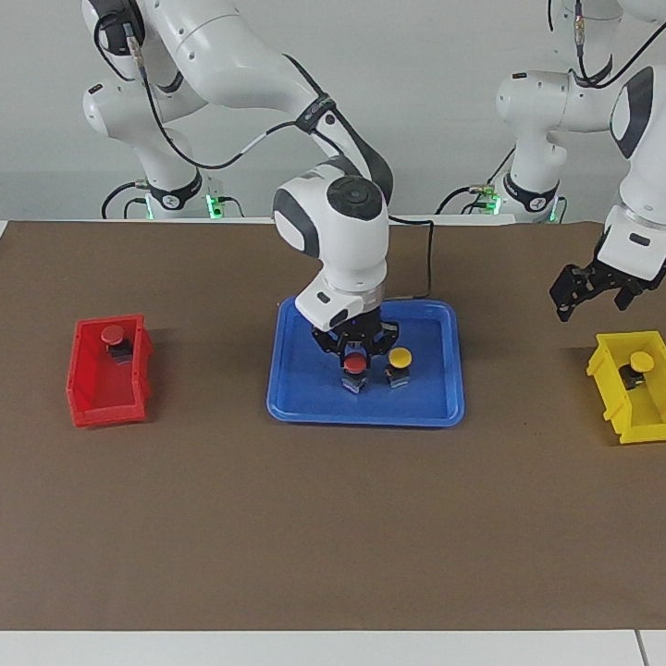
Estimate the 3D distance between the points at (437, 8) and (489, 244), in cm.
71.8
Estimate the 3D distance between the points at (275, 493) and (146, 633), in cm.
25.3
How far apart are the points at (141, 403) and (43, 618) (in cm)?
32.4
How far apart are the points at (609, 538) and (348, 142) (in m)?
0.699
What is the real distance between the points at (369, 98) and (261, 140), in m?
0.362
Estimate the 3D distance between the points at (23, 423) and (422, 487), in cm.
67.0
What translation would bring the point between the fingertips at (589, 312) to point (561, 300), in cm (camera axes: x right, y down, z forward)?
-6.6, -1.3, -6.8
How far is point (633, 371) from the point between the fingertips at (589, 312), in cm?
23.7
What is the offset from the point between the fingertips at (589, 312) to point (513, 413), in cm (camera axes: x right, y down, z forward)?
-6.0, 16.8, 16.9
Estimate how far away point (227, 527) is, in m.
0.859
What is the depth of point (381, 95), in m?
1.686
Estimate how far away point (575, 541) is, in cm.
85.7
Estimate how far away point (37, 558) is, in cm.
82.8
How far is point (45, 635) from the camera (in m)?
0.771
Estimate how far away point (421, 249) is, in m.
1.205
